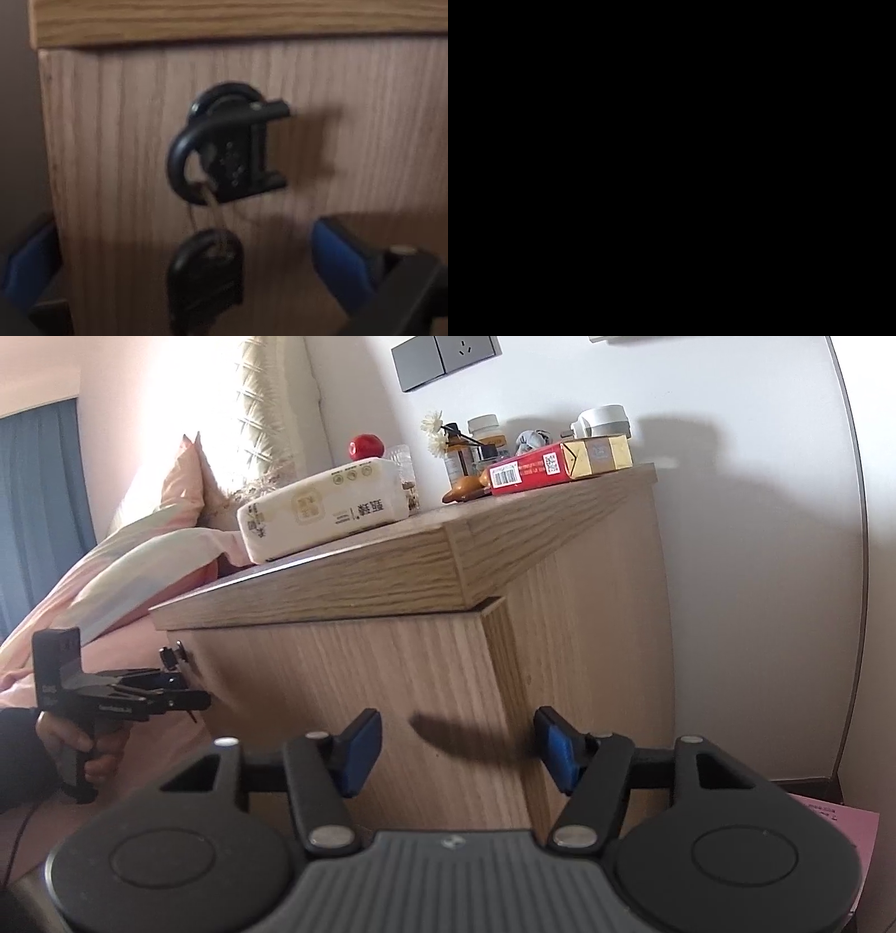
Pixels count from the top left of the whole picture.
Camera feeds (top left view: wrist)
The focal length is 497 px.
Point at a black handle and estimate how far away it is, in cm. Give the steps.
Position in the image: (233, 143)
Endpoints: (224, 203), (232, 81)
Span in pixels = √((232 - 224)² + (203 - 81)²) = 122 px
Physical span ≈ 3.1 cm
Depth = focal length · physical span / span in pixels = 497 · 3.1 / 122 = 12.6 cm
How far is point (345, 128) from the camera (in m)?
0.149
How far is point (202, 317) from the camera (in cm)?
12.8
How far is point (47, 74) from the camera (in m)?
0.113
